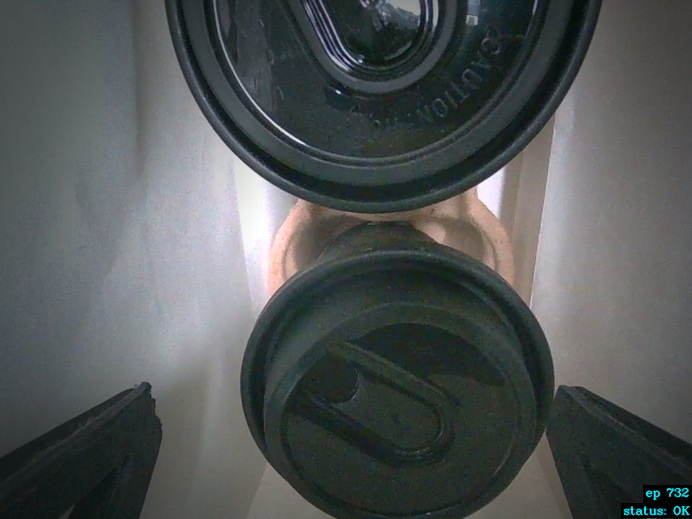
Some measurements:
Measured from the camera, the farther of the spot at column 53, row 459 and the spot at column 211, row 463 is the spot at column 211, row 463.
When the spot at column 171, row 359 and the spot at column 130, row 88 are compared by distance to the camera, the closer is the spot at column 130, row 88.
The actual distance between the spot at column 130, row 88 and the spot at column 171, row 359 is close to 5in.
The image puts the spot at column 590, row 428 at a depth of 3in.
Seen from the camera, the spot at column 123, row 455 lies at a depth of 3in.
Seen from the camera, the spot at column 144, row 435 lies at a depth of 3in.
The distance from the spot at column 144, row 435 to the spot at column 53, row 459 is 1in.
